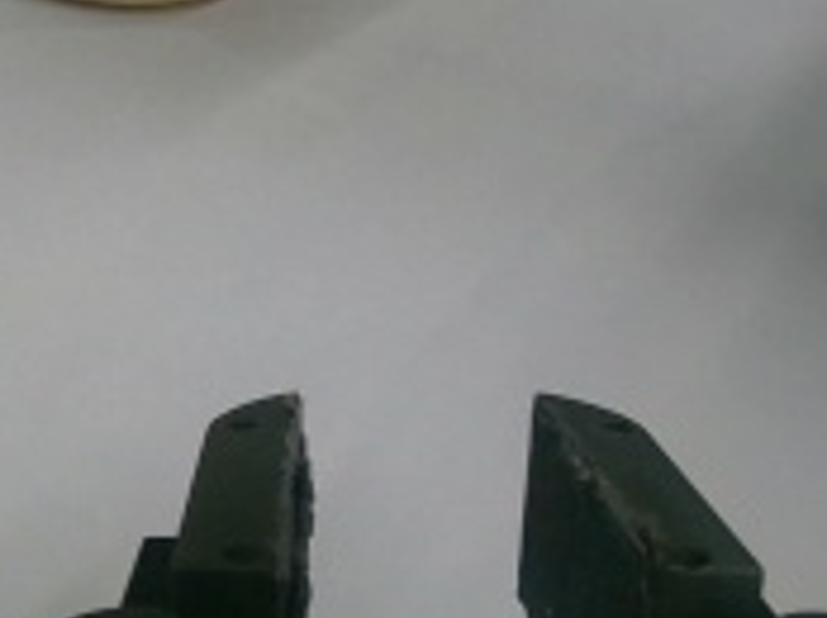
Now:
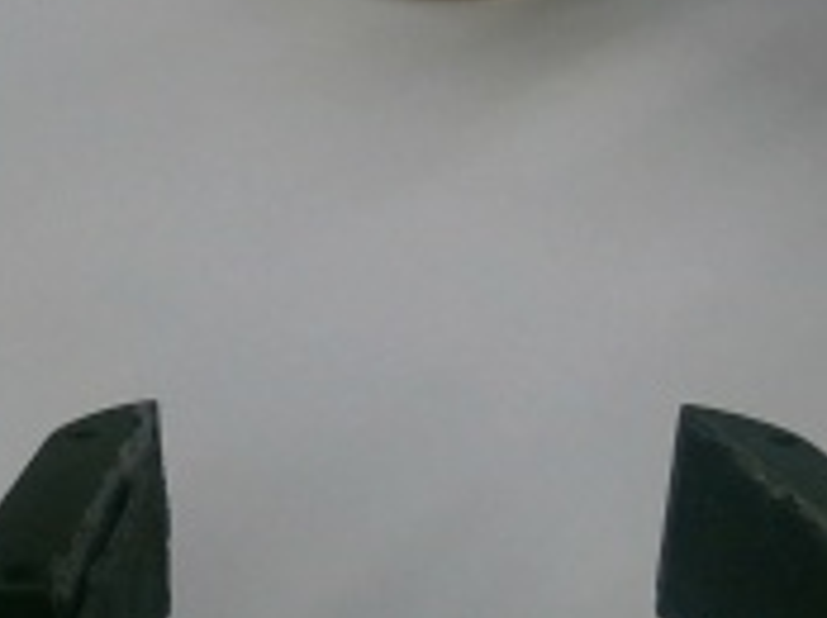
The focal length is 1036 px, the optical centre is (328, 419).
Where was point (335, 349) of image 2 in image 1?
[6, 407]
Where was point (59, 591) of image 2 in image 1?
on the gripper
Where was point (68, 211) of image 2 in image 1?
out of view
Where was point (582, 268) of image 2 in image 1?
[283, 294]
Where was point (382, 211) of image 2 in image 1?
[65, 248]
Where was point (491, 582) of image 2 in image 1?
out of view
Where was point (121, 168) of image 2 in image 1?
out of view
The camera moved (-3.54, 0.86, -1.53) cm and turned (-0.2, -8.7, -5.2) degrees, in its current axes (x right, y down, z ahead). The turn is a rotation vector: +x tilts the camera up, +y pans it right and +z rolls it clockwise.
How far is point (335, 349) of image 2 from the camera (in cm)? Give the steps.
Same point in image 1: (6, 407)
Lens distortion: small
Without the rotation = (6, 407) rotated by (0.2, 8.7, 5.2) degrees = (174, 383)
Shift in x = 174 - 335 = -161 px
Pixels from centre = 174 - 328 = -154 px
Depth = (focal length × move right - pixels from centre × move ahead) / shift = (1036 × (-3.54) - (-154) × (-1.53)) / (-161) = (-3667.44 - 235.62) / (-161) = -3903.06 / (-161) = 24.2 cm
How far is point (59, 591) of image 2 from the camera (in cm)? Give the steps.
Same point in image 1: it moves with the camera, so can't triangulate
Estimated depth ≈ 7.2 cm
